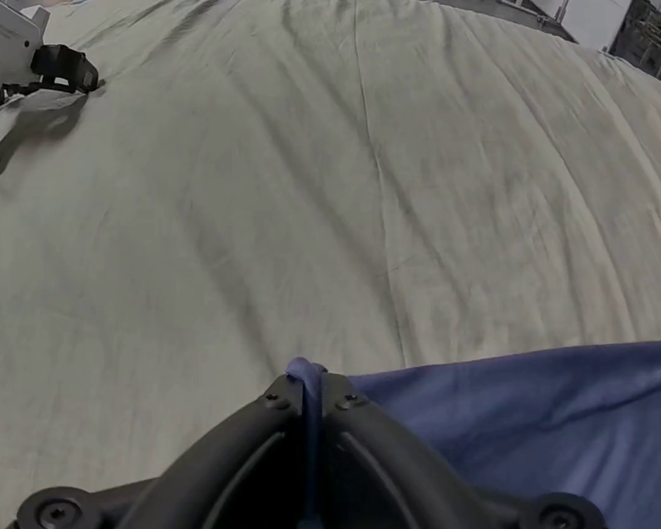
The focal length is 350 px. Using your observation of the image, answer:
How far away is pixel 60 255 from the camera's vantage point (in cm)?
19.7

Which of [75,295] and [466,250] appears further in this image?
[466,250]

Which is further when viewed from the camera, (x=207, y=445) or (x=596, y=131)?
(x=596, y=131)

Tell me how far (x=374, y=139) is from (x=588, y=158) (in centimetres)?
26.7

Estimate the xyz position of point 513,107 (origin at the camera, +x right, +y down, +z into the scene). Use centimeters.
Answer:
(22.6, -18.5, 36.1)

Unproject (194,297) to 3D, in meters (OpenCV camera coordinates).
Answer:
(-0.079, 0.020, 0.196)

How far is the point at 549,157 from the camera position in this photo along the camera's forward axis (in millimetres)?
312

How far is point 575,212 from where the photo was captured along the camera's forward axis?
0.272 metres

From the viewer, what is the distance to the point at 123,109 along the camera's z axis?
288mm

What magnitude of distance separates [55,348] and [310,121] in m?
0.267

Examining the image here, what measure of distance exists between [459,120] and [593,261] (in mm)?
190

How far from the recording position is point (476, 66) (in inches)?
16.17

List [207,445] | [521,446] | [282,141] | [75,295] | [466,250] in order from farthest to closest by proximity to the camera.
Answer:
1. [282,141]
2. [466,250]
3. [75,295]
4. [521,446]
5. [207,445]

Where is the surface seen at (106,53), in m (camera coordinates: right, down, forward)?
(-0.311, -0.287, 0.359)

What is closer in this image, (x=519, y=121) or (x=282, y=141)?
(x=282, y=141)

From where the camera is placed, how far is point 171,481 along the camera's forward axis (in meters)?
0.057

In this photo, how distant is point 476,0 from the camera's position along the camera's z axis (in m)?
2.421

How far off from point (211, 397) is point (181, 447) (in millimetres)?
31

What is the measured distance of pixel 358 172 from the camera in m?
0.264

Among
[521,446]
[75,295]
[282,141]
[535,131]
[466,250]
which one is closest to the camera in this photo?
[521,446]

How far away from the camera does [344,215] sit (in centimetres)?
24.0

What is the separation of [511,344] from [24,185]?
1.311 feet

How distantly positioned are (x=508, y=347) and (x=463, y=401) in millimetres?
64
